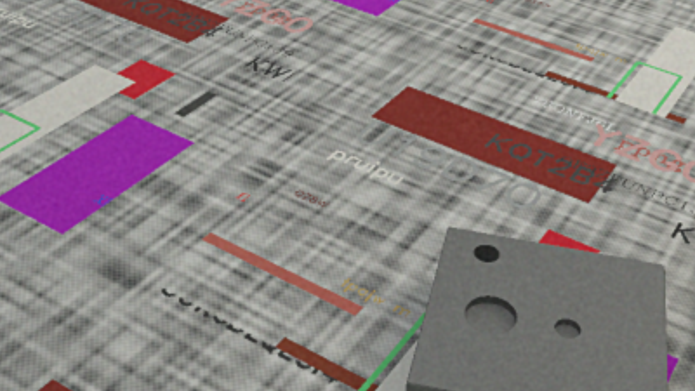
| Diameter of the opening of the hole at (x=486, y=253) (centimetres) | 1 |
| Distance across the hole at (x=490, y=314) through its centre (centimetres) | 2 |
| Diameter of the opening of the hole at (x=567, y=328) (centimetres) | 1 |
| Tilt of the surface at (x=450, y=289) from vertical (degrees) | 90 |
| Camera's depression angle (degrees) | 39 |
